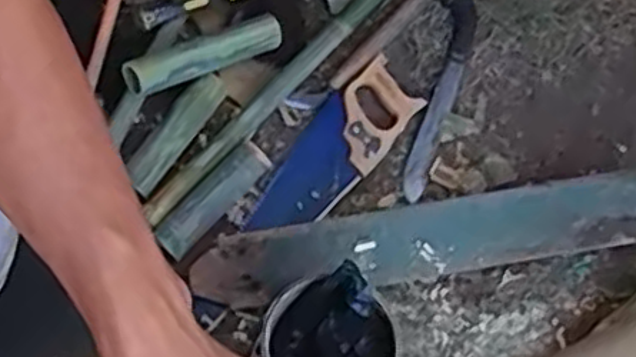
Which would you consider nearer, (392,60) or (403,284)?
(403,284)

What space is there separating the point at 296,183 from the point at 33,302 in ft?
1.516

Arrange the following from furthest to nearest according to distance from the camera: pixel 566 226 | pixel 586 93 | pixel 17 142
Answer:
1. pixel 586 93
2. pixel 566 226
3. pixel 17 142

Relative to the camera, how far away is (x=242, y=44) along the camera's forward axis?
55.03 inches

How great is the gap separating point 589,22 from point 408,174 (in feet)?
1.397

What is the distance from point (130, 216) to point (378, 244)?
0.928 metres

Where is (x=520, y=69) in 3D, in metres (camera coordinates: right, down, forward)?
(0.343, -0.187, 1.479)

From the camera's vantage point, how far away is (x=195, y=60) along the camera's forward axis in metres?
1.349

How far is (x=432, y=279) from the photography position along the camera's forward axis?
4.329ft

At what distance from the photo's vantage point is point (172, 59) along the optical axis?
1.331m

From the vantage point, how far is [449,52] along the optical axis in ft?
4.879

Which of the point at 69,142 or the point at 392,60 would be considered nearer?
the point at 69,142

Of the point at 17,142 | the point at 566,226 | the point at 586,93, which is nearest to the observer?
the point at 17,142

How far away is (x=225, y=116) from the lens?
143.3cm

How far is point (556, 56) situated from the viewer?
147.6cm

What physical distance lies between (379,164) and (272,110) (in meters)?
0.204

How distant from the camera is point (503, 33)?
4.901ft

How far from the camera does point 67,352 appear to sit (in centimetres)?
128.1

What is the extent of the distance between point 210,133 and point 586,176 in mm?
604

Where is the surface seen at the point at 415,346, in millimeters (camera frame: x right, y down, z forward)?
(147, 258, 1330)

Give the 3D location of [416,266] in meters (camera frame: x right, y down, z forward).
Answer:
(0.147, 0.133, 1.308)

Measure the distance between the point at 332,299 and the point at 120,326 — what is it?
766 mm

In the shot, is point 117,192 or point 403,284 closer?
point 117,192
